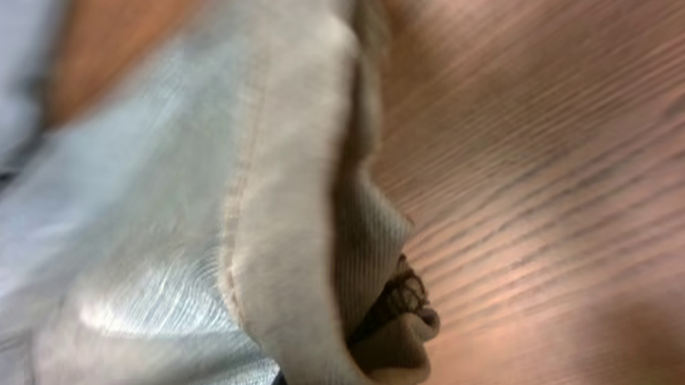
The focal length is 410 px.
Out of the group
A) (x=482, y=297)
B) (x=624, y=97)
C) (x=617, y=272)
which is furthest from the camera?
(x=482, y=297)

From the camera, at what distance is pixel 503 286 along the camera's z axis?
21.0cm

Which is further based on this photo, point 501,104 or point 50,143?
point 50,143

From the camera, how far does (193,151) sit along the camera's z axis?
0.223m

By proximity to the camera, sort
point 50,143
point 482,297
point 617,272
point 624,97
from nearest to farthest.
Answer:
point 624,97
point 617,272
point 482,297
point 50,143

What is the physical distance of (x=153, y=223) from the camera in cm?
24.1

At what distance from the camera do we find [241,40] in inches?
7.40

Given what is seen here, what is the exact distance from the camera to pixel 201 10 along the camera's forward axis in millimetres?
189

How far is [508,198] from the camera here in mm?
189

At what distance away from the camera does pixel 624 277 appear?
0.621 ft

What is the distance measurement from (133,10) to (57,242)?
17.0 cm

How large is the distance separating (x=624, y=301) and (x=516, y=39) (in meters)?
0.136

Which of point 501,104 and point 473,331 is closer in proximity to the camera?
point 501,104

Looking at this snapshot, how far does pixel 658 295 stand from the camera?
189 millimetres

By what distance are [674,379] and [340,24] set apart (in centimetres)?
24.0

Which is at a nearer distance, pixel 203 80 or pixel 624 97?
pixel 624 97

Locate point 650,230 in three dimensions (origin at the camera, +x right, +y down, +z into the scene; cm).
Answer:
(13.5, 1.7, 17.7)

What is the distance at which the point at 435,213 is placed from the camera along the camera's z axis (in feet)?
0.665

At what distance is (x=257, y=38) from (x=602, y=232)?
7.06 inches

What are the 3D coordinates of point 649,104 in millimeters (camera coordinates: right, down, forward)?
(119, -34, 157)

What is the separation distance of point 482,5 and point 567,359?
0.611ft

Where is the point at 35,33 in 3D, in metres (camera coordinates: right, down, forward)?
(-0.168, -0.087, 0.221)
